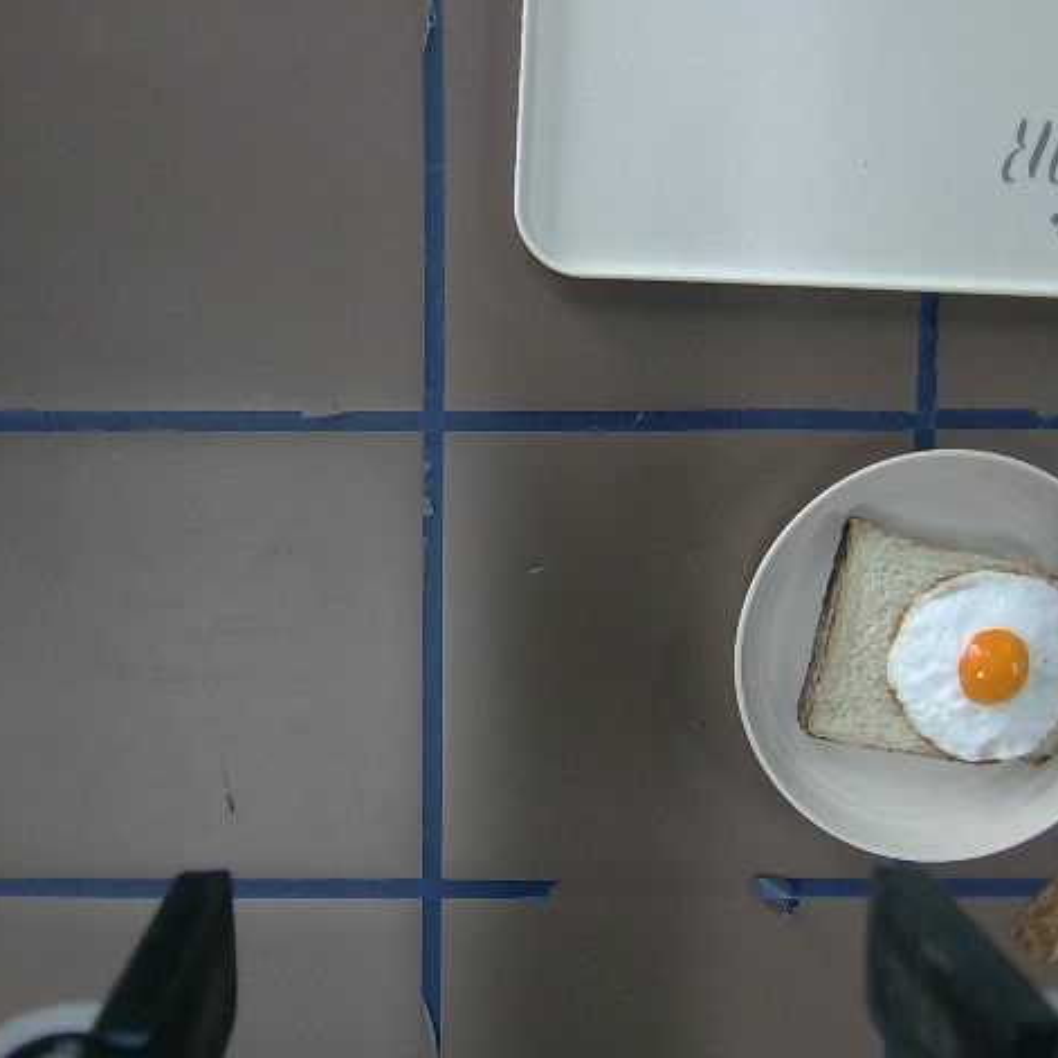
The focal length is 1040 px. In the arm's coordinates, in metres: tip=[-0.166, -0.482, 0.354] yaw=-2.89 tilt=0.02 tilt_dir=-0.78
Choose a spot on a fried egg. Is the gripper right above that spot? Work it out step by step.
Fried egg: pixel (989, 648)
Where the gripper would land: (491, 571)
Offset right in the picture ≈ 0.234 m
Offset up in the picture ≈ -0.035 m
Picture right, in the arm's axes = (cos(yaw), sin(yaw)) = (cos(-2.89), sin(-2.89)) = (-0.969, -0.249)
Picture up, in the arm's axes = (-sin(yaw), cos(yaw)) = (0.249, -0.969)
Move = offset right × picture right + offset up × picture up = 0.234 × (-0.969, -0.249) + (-0.035) × (0.249, -0.969) = (-0.235, -0.024) m
Goal = tip + move = (-0.166, -0.482) + (-0.235, -0.024) = (-0.401, -0.506) m
Distance to move = √((-0.235)² + (-0.024)²) = 0.236 m
Lined up (within 0.02 m)? 0.236 ≥ 0.02, so no
